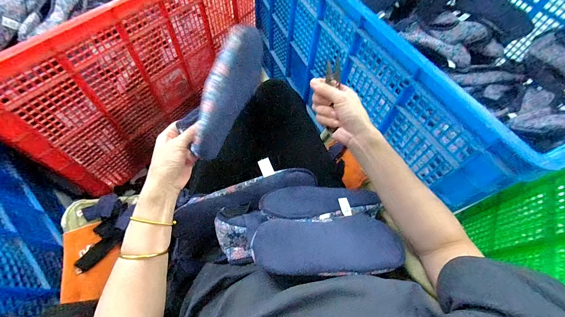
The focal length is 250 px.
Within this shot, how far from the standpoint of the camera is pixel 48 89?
579 mm

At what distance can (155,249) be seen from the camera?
0.332 metres

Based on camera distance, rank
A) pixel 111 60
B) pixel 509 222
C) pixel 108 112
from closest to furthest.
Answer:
pixel 509 222, pixel 111 60, pixel 108 112

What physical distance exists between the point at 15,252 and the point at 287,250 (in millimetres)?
558

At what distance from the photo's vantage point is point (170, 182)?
34.8 cm

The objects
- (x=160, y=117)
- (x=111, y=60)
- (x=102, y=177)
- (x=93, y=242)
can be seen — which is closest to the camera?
(x=93, y=242)

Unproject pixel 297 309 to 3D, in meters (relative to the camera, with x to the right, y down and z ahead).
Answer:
(0.014, 0.147, 0.240)

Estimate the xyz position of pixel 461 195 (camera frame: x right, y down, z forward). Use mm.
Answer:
(308, 64, 421)

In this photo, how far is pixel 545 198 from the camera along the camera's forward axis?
0.514m

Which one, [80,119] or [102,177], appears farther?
[102,177]

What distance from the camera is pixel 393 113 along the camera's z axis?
0.497 m

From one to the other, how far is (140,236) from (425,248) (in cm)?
40.2

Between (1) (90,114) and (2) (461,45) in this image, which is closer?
(1) (90,114)

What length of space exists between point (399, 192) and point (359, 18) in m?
0.354

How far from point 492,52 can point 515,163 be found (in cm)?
83.2

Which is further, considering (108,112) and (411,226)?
(108,112)

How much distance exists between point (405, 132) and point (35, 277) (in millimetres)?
773

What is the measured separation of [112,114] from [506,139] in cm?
92.9

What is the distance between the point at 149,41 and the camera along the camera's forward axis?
2.435 ft

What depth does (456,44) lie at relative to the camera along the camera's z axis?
793mm

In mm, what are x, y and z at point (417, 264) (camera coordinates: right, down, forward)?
(224, 176, 407)

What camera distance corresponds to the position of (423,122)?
0.439 m

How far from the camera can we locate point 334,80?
0.406 m
